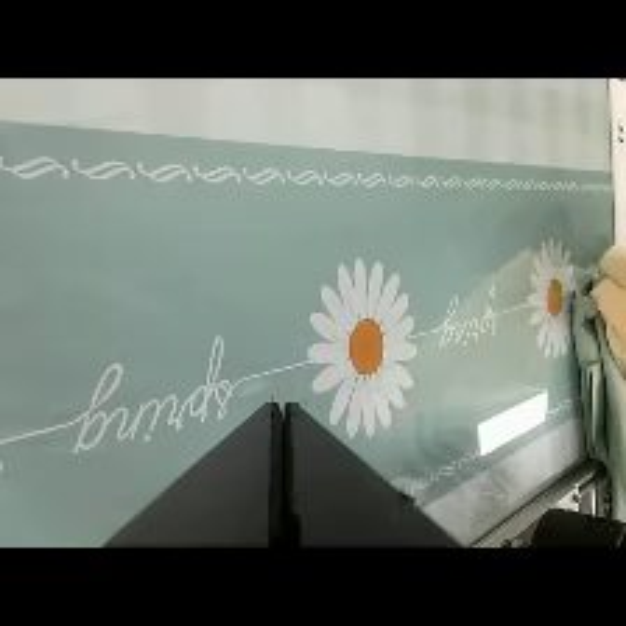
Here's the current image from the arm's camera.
Comparing the point at (68, 415) and the point at (549, 328), the smaller distance from the camera belongs to the point at (68, 415).
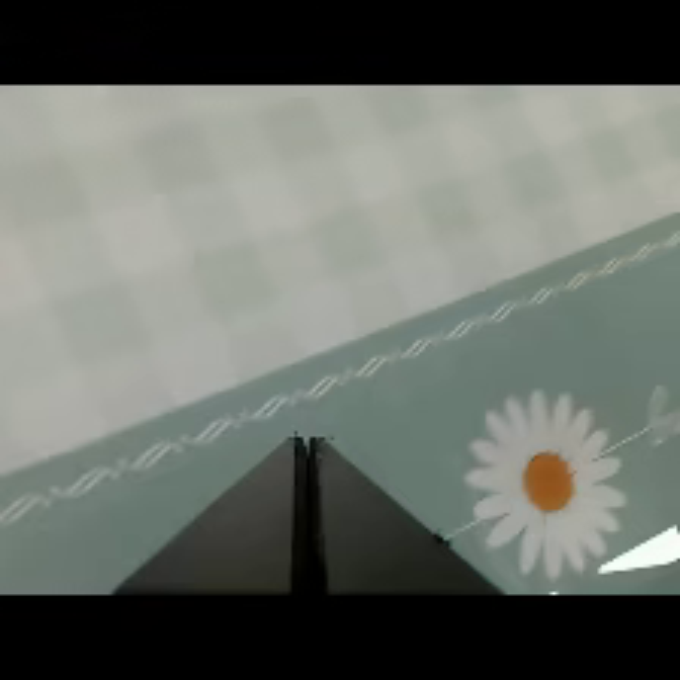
Comparing the point at (132, 135) and the point at (575, 320), the smaller distance from the camera belongs to the point at (132, 135).
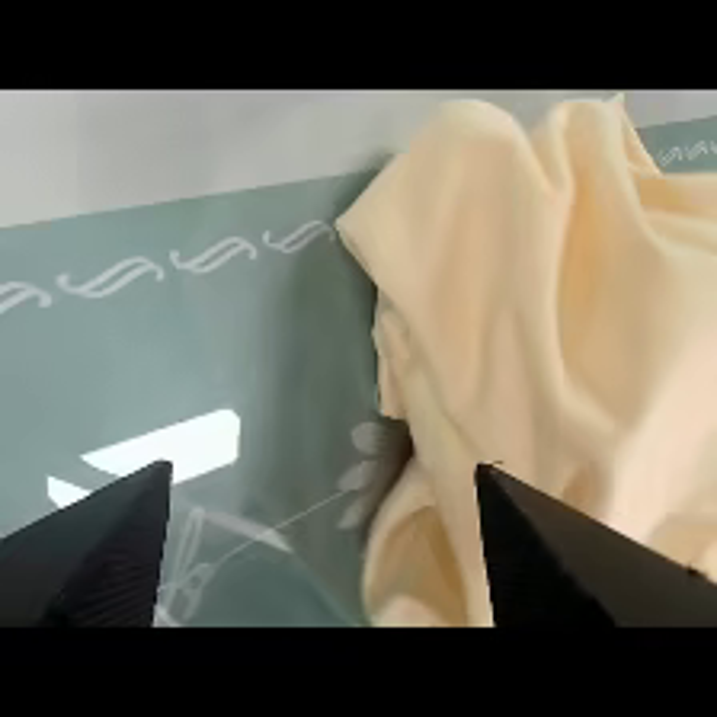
Comparing the point at (280, 216) and the point at (353, 590), the smaller distance from the camera belongs to the point at (280, 216).
